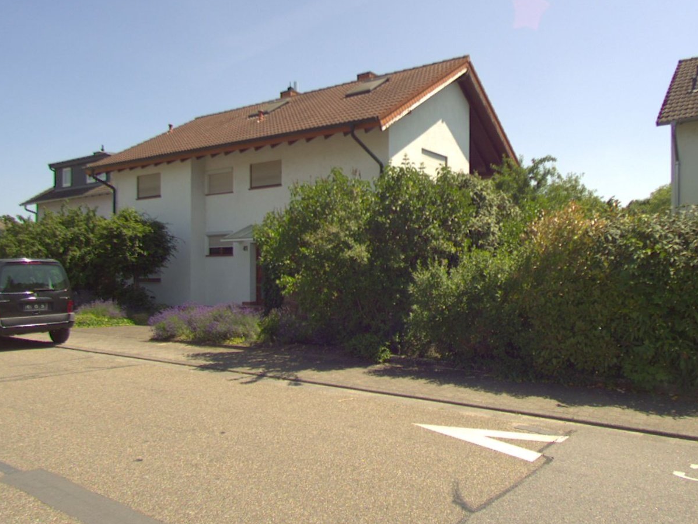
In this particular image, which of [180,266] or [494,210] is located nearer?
[494,210]

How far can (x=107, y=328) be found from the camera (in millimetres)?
16783

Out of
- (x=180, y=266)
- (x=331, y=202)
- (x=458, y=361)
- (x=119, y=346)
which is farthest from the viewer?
(x=180, y=266)

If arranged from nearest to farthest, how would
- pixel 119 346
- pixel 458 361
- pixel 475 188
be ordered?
pixel 458 361 → pixel 475 188 → pixel 119 346

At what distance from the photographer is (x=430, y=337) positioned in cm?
877

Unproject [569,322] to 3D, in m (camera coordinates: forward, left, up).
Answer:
(7.70, -2.99, -0.80)

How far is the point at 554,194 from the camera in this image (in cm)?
1819

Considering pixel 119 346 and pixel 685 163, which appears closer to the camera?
pixel 119 346

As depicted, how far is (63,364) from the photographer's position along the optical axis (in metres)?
10.6

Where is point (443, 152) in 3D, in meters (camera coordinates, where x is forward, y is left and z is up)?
(19.11, -3.14, 3.52)

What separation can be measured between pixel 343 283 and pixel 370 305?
608 mm

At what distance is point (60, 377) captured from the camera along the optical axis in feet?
30.2

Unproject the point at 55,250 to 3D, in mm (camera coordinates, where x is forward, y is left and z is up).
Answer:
(18730, 9082, 329)

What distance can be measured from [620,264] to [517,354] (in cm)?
192

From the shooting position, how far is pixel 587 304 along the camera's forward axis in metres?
7.48

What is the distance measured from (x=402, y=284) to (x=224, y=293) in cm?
1183

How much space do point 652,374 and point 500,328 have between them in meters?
2.06

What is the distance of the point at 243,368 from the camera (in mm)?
9794

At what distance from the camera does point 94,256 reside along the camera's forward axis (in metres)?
19.8

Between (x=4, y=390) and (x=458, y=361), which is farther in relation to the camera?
(x=458, y=361)

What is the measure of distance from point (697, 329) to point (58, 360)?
1061 cm

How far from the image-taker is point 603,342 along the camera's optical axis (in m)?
7.34

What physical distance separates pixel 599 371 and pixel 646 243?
182cm
